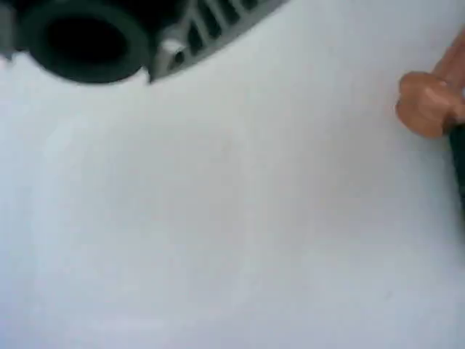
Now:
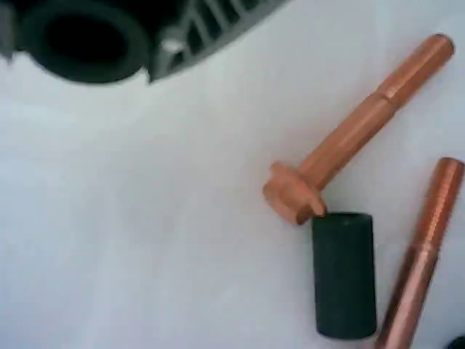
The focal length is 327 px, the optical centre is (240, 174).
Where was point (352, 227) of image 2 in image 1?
moved
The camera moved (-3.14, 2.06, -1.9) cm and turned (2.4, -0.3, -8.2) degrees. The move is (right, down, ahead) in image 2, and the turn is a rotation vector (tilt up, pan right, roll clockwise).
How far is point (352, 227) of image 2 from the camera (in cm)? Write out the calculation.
In image 1: it moved, so can't triangulate
Estimated depth ≈ 17.9 cm
